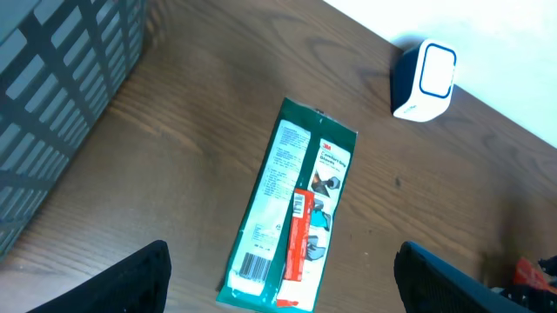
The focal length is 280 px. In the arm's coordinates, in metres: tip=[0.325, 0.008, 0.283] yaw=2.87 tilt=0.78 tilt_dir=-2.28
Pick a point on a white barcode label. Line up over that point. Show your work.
White barcode label: pixel (256, 264)
Spot straight below the gripper: (190, 232)
Offset right in the picture ≈ 0.084 m
Offset up in the picture ≈ -0.040 m
Picture right, in the arm's axes = (cos(yaw), sin(yaw)) = (cos(2.87), sin(2.87)) = (-0.963, 0.268)
Picture up, in the arm's axes = (-sin(yaw), cos(yaw)) = (-0.268, -0.963)
Move = offset right * picture right + offset up * picture up = 0.084 * (-0.963, 0.268) + (-0.040) * (-0.268, -0.963) = (-0.070, 0.061) m
Goal = tip + move = (0.325, 0.008) + (-0.070, 0.061) = (0.255, 0.069) m
Length of the move = sqrt((-0.070)^2 + 0.061^2) = 0.093 m
Lined up before moving (within 0.02 m)? 0.093 >= 0.02, so no
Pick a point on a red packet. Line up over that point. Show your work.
Red packet: pixel (302, 204)
Spot straight below the gripper: (190, 232)
Offset right in the picture ≈ 0.148 m
Offset up in the picture ≈ 0.039 m
Picture right, in the arm's axes = (cos(yaw), sin(yaw)) = (cos(2.87), sin(2.87)) = (-0.963, 0.268)
Picture up, in the arm's axes = (-sin(yaw), cos(yaw)) = (-0.268, -0.963)
Move = offset right * picture right + offset up * picture up = 0.148 * (-0.963, 0.268) + 0.039 * (-0.268, -0.963) = (-0.153, 0.002) m
Goal = tip + move = (0.325, 0.008) + (-0.153, 0.002) = (0.172, 0.010) m
Length of the move = sqrt((-0.153)^2 + 0.002^2) = 0.153 m
Lined up before moving (within 0.02 m)? 0.153 >= 0.02, so no
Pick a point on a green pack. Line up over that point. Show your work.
Green pack: pixel (310, 148)
Spot straight below the gripper: (190, 232)
Offset right in the picture ≈ 0.162 m
Offset up in the picture ≈ 0.125 m
Picture right, in the arm's axes = (cos(yaw), sin(yaw)) = (cos(2.87), sin(2.87)) = (-0.963, 0.268)
Picture up, in the arm's axes = (-sin(yaw), cos(yaw)) = (-0.268, -0.963)
Move = offset right * picture right + offset up * picture up = 0.162 * (-0.963, 0.268) + 0.125 * (-0.268, -0.963) = (-0.190, -0.077) m
Goal = tip + move = (0.325, 0.008) + (-0.190, -0.077) = (0.135, -0.069) m
Length of the move = sqrt((-0.190)^2 + (-0.077)^2) = 0.205 m
Lined up before moving (within 0.02 m)? 0.205 >= 0.02, so no
